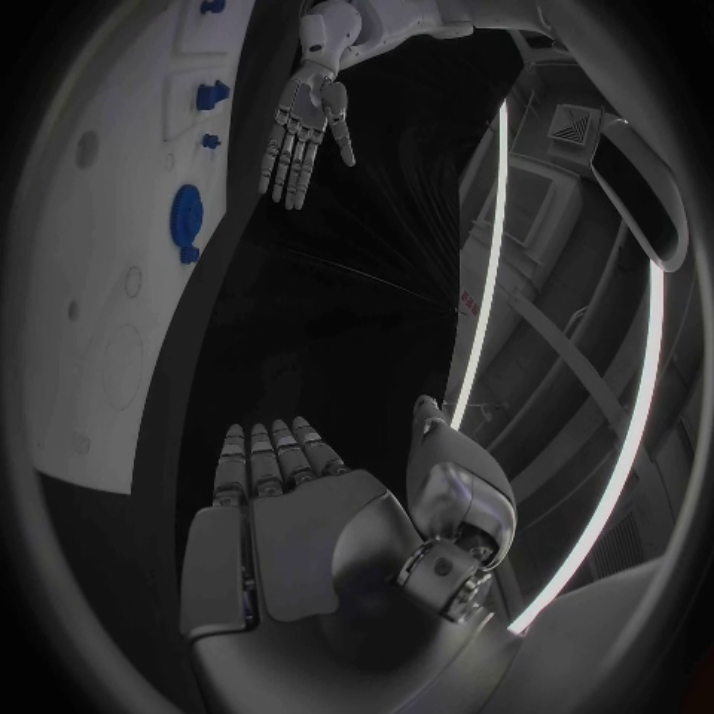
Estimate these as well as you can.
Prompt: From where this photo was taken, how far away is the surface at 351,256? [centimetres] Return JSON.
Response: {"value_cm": 87.0}

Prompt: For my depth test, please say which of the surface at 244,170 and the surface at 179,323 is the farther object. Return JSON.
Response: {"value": "surface at 244,170"}

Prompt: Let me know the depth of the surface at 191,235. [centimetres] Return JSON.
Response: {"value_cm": 18.1}

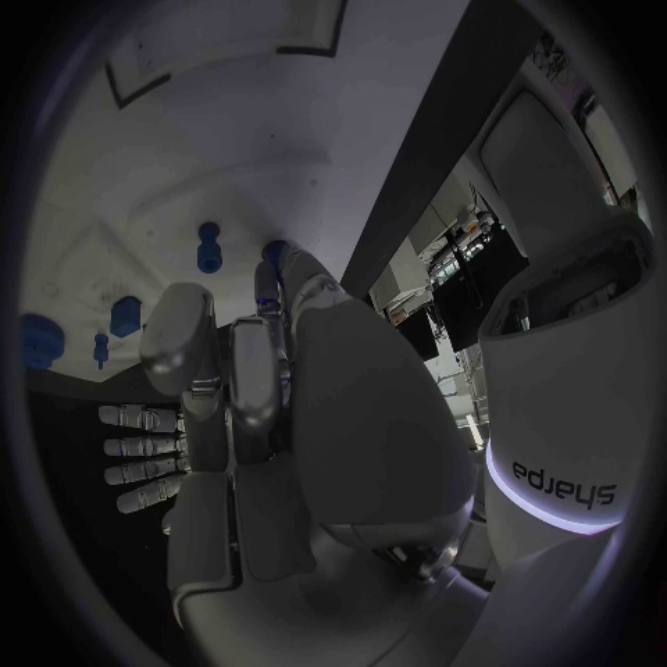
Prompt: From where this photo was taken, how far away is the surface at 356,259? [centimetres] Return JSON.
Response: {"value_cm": 22.0}

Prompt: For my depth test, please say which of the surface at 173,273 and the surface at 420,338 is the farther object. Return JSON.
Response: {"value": "surface at 420,338"}

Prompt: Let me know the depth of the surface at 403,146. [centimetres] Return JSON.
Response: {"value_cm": 9.7}

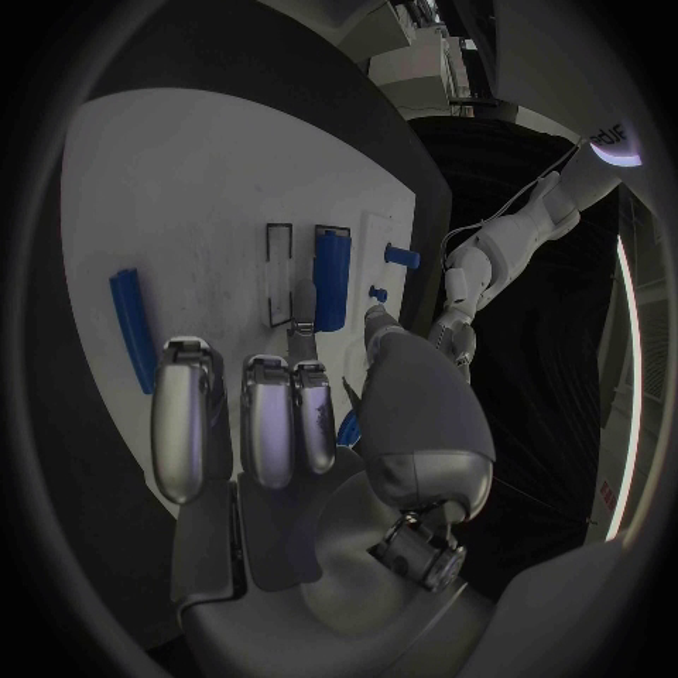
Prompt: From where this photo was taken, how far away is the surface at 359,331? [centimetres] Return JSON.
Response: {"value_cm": 23.7}

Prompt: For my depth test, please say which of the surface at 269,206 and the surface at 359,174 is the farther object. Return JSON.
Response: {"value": "surface at 359,174"}

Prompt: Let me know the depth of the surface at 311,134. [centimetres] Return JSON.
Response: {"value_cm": 11.5}

